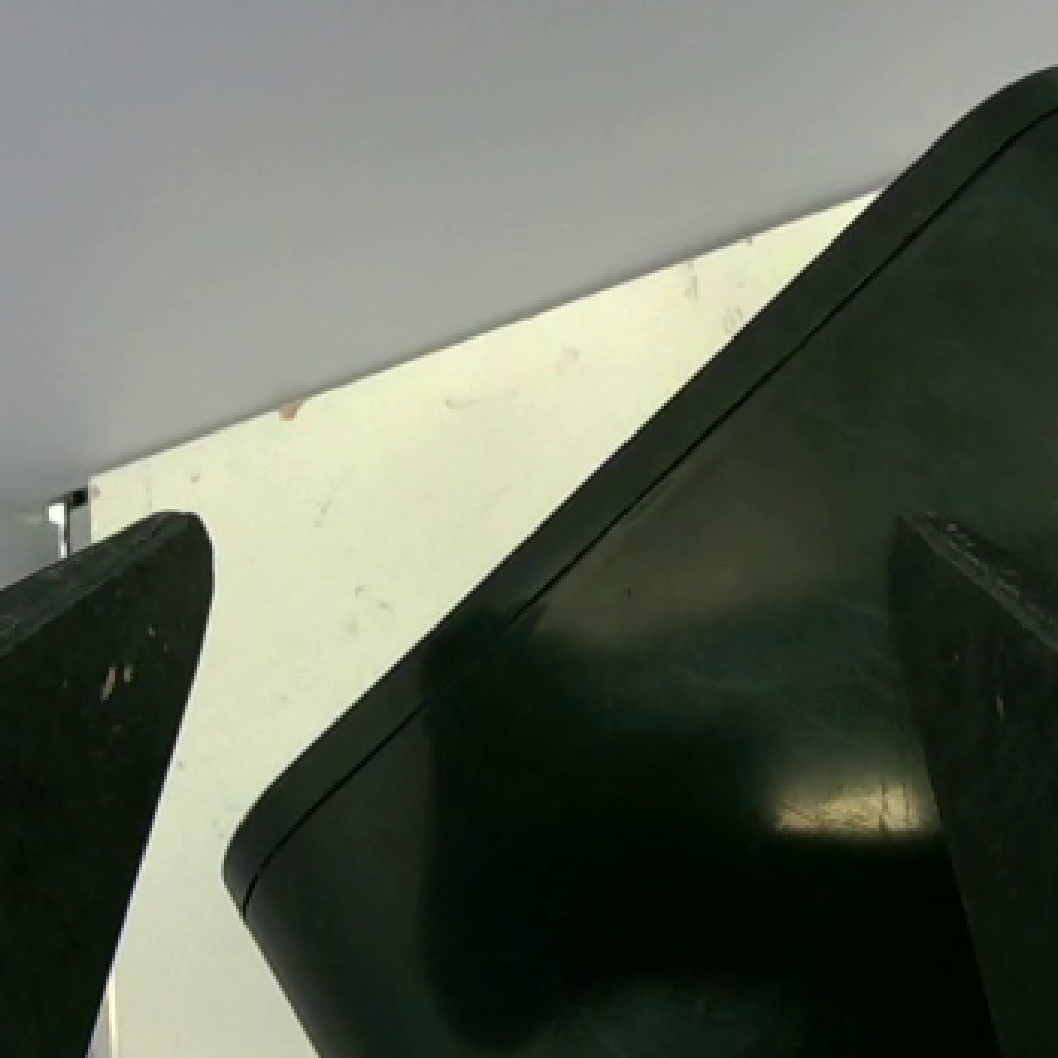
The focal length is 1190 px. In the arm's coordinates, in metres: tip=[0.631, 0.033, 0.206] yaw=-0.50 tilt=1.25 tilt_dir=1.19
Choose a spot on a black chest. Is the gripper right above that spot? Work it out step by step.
Black chest: at (747, 553)
Spot straight below the gripper: (611, 576)
Gap right in the picture ≈ 0.020 m
Gap up in the picture ≈ 0.002 m
Picture right, in the arm's axes = (cos(yaw), sin(yaw)) = (cos(-0.50), sin(-0.50)) = (0.878, -0.479)
Picture up, in the arm's axes = (-sin(yaw), cos(yaw)) = (0.479, 0.878)
Move = gap right × picture right + gap up × picture up = 0.020 × (0.878, -0.479) + 0.002 × (0.479, 0.878) = (0.019, -0.008) m
New position = tip + move = (0.631, 0.033) + (0.019, -0.008) = (0.650, 0.025) m
Distance to move = √(0.019² + (-0.008)²) = 0.021 m
Lined up (within 0.02 m)? 0.021 ≥ 0.02, so no
